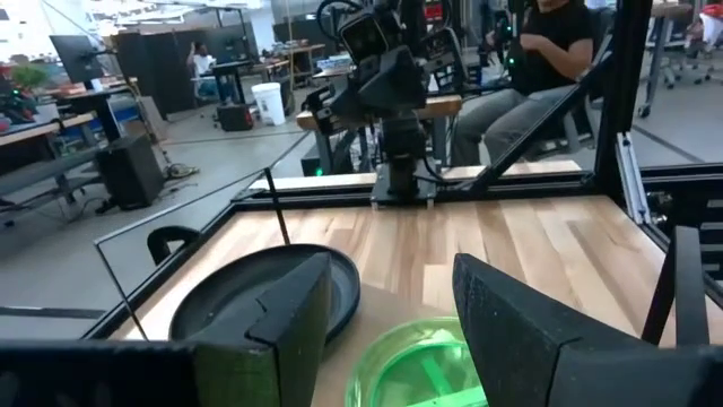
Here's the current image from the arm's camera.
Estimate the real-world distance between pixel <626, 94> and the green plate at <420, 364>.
58 cm
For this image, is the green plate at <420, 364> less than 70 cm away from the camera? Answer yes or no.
yes
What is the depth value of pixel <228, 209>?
81 cm
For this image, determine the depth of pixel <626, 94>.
61 cm
